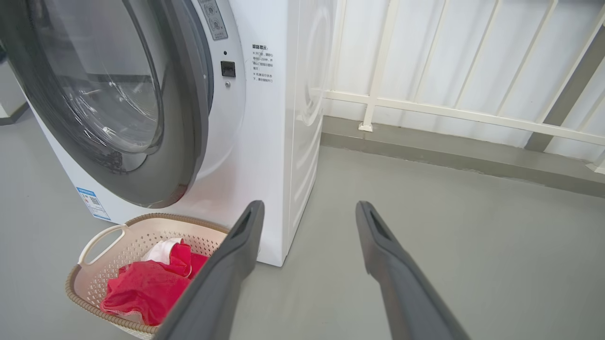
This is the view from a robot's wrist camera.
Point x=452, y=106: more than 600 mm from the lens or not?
Yes.
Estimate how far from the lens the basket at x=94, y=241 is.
Approximately 439 mm.
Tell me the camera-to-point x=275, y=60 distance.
Approximately 309 mm.
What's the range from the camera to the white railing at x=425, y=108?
Approximately 1072 mm.
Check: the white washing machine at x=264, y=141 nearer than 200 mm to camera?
No.
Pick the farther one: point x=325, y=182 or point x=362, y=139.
Point x=362, y=139.
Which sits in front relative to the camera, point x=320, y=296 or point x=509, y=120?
Point x=320, y=296.
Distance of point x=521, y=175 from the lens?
Approximately 1030 mm.
